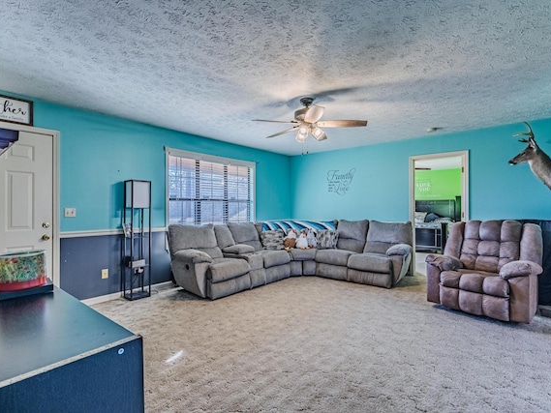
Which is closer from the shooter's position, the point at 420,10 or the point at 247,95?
the point at 420,10

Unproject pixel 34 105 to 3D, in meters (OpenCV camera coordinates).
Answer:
(-2.70, -1.13, 3.53)

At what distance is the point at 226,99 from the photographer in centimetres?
344

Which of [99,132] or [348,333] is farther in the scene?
[99,132]

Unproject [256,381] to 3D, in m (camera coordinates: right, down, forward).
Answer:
(-0.13, 1.21, 2.12)

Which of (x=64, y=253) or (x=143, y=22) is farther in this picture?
(x=64, y=253)

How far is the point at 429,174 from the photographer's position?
906cm

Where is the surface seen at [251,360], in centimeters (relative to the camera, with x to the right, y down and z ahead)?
(-19, 121, 241)

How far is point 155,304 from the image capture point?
12.6 ft

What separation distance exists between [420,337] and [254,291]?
2.24 metres

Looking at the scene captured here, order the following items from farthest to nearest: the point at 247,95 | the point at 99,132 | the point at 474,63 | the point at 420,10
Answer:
the point at 99,132 > the point at 247,95 > the point at 474,63 > the point at 420,10

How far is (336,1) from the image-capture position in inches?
70.6

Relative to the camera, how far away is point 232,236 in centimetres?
513

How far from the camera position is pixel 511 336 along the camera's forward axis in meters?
2.77

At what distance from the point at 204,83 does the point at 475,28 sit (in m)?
2.28

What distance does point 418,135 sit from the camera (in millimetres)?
5080

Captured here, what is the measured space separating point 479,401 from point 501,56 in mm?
2534

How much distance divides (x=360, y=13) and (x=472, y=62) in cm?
128

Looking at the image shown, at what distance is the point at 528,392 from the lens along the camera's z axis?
193cm

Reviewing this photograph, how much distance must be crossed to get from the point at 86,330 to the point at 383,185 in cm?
536

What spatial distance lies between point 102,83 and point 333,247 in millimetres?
4137

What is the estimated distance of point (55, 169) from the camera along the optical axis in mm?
3673

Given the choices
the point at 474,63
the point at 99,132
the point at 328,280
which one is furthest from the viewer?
the point at 328,280
